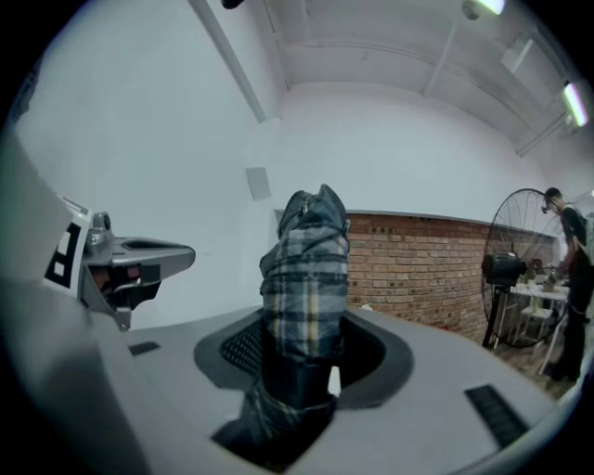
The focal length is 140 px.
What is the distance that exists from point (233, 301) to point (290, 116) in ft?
5.416

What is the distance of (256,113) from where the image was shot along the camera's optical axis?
2.826ft

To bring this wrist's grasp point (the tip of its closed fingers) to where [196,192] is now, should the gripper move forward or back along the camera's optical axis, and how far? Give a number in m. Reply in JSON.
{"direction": "forward", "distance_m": 0.413}

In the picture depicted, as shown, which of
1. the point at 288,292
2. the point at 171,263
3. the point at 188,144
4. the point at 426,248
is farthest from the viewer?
the point at 426,248

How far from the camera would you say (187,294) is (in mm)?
474

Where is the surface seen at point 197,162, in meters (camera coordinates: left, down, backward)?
(0.460, -0.330, -0.496)

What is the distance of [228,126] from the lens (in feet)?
2.099

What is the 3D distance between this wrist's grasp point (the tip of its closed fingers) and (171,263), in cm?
13.9

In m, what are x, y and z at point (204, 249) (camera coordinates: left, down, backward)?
(0.456, 0.058, -0.587)

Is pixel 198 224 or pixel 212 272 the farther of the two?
pixel 212 272

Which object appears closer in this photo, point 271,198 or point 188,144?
point 188,144

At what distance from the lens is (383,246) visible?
980 mm

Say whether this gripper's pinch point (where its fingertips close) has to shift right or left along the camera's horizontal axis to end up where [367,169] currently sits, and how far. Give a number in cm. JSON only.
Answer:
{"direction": "right", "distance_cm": 49.9}

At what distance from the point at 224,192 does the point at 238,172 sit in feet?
0.661

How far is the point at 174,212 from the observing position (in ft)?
1.401

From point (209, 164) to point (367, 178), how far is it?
39.02 inches

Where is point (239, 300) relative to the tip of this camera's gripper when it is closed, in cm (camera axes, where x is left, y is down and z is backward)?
(40.6, 37.7, -75.3)

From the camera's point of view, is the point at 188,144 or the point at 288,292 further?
the point at 188,144

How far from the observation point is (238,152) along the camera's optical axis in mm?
778

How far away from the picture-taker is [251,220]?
967 millimetres

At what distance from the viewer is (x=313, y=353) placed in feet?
0.232

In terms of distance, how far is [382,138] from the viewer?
932 mm

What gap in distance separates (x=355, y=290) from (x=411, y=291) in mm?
461

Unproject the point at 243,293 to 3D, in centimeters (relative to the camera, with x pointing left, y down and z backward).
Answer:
(39.9, 39.8, -90.0)

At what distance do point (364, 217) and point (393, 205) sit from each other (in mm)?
238

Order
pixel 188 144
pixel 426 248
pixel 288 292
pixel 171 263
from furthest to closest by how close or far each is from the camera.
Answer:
pixel 426 248
pixel 188 144
pixel 171 263
pixel 288 292

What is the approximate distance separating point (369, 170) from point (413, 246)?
68.6 centimetres
